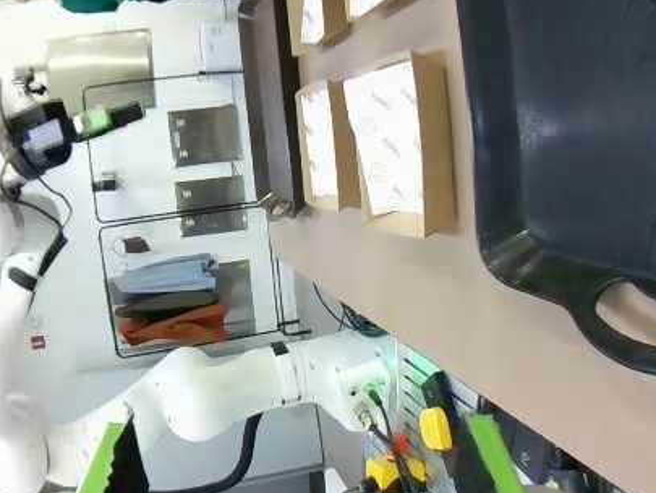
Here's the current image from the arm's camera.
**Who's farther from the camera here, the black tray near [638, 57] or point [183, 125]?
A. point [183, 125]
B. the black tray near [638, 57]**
A

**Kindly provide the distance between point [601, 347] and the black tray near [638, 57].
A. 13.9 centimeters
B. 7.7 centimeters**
A

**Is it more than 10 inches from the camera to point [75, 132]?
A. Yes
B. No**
A

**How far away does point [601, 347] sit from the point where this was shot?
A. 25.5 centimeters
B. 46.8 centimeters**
A

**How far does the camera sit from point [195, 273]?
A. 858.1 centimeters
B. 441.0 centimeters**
B

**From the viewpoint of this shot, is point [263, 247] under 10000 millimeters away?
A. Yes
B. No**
A

